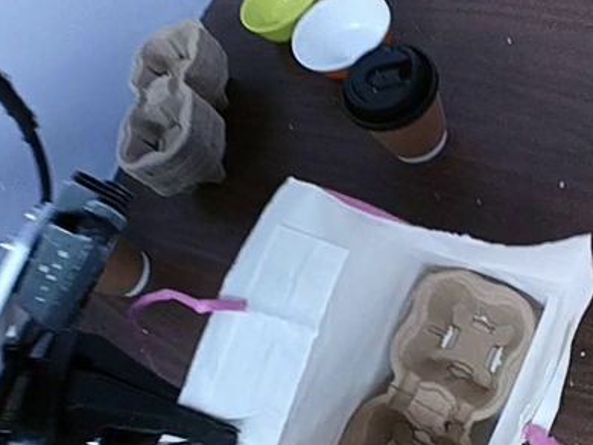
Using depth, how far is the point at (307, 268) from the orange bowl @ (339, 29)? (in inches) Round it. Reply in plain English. That's roughly 17 inches.
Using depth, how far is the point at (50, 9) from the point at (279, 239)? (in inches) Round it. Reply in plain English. That's roughly 25 inches.
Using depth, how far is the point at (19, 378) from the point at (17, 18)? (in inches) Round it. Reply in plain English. That's roughly 25 inches.
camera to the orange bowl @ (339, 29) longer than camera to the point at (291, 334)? Yes
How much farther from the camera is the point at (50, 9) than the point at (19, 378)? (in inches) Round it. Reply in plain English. It's 19 inches farther away.
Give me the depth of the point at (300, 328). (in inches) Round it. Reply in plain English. 9 inches from the camera.
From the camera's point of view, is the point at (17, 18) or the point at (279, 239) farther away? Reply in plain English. The point at (17, 18) is more distant.
